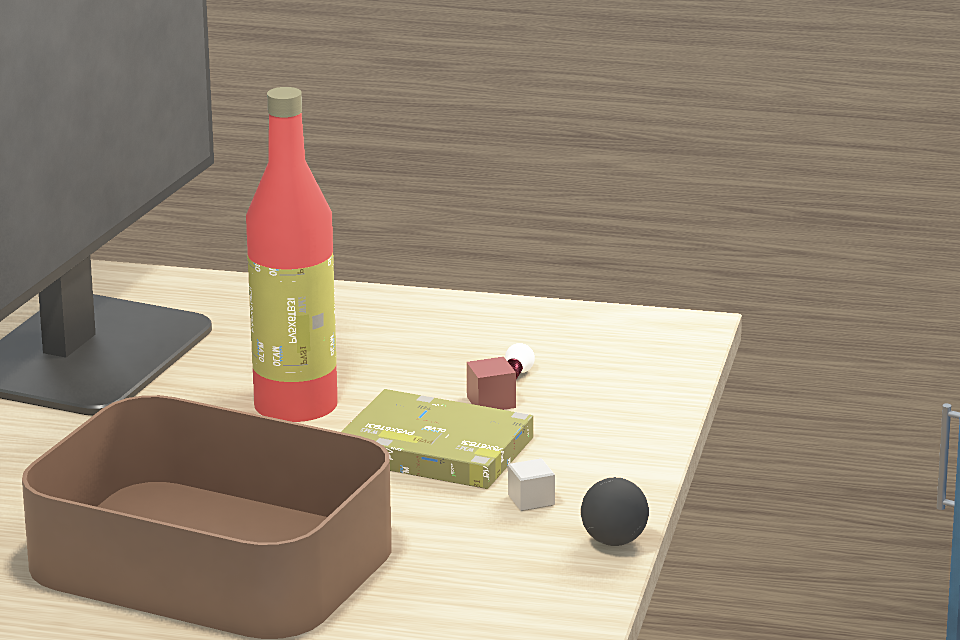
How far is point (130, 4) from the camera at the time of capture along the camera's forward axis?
2919 mm

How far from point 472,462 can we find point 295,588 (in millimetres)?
287

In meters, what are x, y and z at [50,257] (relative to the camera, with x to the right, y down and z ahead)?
(-0.390, -0.057, 2.857)

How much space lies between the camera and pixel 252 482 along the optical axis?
2.68m

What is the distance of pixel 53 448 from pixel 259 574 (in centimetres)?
24.7

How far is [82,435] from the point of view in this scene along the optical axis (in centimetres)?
263.9

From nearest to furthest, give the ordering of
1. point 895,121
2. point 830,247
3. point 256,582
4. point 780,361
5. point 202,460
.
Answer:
point 256,582
point 202,460
point 780,361
point 830,247
point 895,121

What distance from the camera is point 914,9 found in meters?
6.65

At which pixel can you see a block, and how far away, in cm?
(531, 484), 266.5 cm

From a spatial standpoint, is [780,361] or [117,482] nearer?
[117,482]

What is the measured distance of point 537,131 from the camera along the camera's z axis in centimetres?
603.3

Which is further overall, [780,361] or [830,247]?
[830,247]

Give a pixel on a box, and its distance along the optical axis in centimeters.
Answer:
[444,436], 275.2 centimeters

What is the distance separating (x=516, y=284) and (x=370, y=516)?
2.84 metres

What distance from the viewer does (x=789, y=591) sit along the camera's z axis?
174.03 inches

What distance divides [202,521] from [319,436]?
126 mm

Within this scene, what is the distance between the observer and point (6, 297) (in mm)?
2796

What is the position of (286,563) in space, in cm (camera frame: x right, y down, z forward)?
(-15.1, 19.0, 245.9)

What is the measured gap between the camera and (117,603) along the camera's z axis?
8.314 ft
